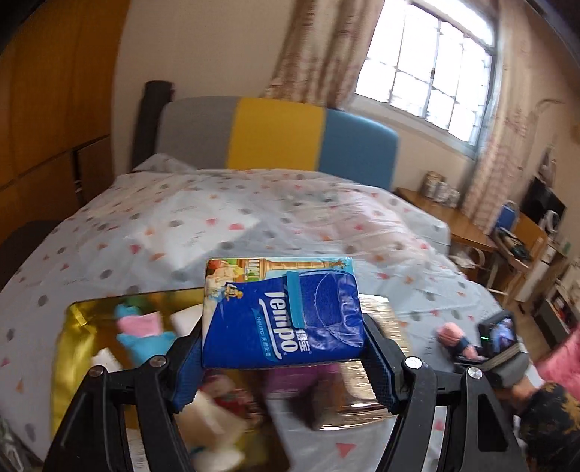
[request] What depth does the camera see the desk near (455, 220) at?
[reply] 106.5 cm
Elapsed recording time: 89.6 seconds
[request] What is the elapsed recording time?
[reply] 89.6 seconds
[request] how far the desk near (455, 220) from the ornate silver-gold box near (365, 408)
[reply] 127.4 cm
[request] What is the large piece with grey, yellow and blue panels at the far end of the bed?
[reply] It is the headboard of the bed.
[request] What is the true 3D distance from the blue Tempo tissue pack near (281, 310) to the point near (290, 381)?
[reply] 17.0 cm
[request] What distance is the point near (290, 381) from the camera at?
[reply] 21.0 cm
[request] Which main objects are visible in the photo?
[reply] A bed, a headboard, a window, curtains, a desk, a yellow box of items, an ornate metallic box and a blue packet.
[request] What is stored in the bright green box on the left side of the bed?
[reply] The box on the left side of the bed is yellow rather than green, and it holds an assortment of small items.
